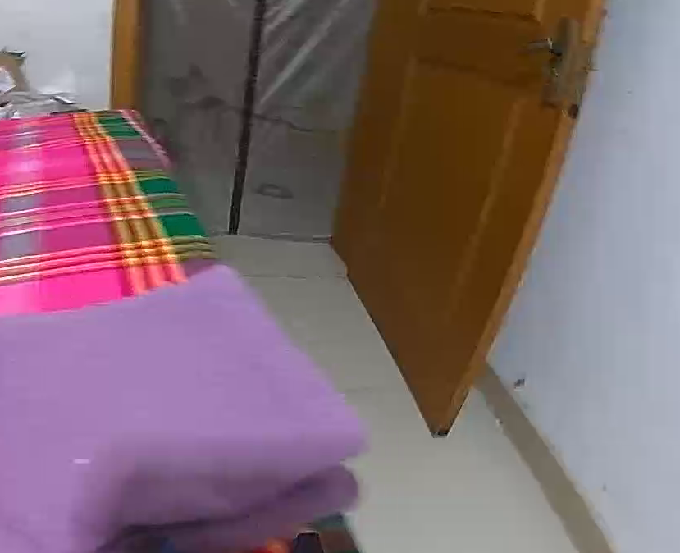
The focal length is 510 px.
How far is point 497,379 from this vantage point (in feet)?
4.403

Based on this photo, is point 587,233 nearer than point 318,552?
No

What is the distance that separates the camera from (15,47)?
1077 mm

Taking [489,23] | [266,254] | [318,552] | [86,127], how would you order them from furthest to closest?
1. [266,254]
2. [489,23]
3. [86,127]
4. [318,552]

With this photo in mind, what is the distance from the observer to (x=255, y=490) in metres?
0.128

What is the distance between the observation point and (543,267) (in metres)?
1.228

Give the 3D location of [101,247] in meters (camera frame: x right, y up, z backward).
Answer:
(-0.127, 0.021, -0.254)

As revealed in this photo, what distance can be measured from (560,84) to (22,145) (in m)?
0.864

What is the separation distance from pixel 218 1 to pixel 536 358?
142.7cm

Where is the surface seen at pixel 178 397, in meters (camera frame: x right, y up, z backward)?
(-0.050, -0.037, -0.146)

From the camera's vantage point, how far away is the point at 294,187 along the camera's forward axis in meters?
1.910

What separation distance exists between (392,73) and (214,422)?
157.0 cm

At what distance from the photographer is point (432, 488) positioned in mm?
1031

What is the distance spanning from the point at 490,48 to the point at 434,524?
3.425 ft

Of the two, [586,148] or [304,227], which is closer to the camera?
[586,148]

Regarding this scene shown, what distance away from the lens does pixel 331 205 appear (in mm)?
1999

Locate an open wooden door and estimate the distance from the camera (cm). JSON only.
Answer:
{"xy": [471, 153], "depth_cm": 113.2}

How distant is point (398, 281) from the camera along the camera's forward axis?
57.15 inches
